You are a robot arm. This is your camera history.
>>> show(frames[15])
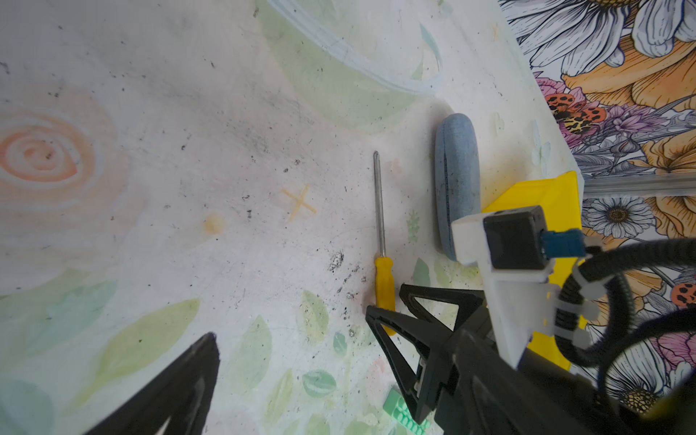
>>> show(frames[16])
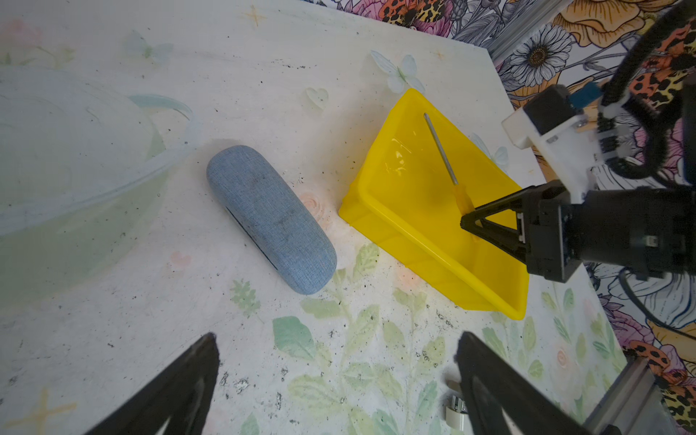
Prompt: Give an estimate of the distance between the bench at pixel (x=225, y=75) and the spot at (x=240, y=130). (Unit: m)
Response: The direct distance between the bench at pixel (x=225, y=75) and the spot at (x=240, y=130) works out to 0.073 m.

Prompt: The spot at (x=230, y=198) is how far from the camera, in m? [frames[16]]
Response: In camera coordinates, the spot at (x=230, y=198) has a depth of 0.230 m.

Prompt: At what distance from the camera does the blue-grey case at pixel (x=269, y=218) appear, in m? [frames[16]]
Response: Along the camera's viewing axis, the blue-grey case at pixel (x=269, y=218) is 0.233 m out.

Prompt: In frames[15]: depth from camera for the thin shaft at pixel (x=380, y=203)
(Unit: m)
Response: The distance between the lens and the thin shaft at pixel (x=380, y=203) is 0.241 m.

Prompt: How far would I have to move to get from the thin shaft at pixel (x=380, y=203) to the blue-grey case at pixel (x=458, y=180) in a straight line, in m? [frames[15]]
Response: A string stretched from the thin shaft at pixel (x=380, y=203) to the blue-grey case at pixel (x=458, y=180) would measure 0.098 m.

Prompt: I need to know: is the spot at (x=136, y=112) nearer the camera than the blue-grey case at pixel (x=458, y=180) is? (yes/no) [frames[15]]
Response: yes

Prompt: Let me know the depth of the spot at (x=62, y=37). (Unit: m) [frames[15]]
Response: The range from the camera to the spot at (x=62, y=37) is 0.123 m.

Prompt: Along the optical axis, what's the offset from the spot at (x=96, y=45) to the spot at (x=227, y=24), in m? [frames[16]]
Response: The spot at (x=227, y=24) sits deeper in the scene than the spot at (x=96, y=45), by 0.074 m.

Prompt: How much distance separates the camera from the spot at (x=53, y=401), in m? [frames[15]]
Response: The distance from the camera to the spot at (x=53, y=401) is 0.121 m.

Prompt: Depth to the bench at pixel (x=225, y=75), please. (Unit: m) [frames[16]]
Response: The camera is separated from the bench at pixel (x=225, y=75) by 0.298 m.

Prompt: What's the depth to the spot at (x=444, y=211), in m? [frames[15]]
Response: Along the camera's viewing axis, the spot at (x=444, y=211) is 0.280 m out.

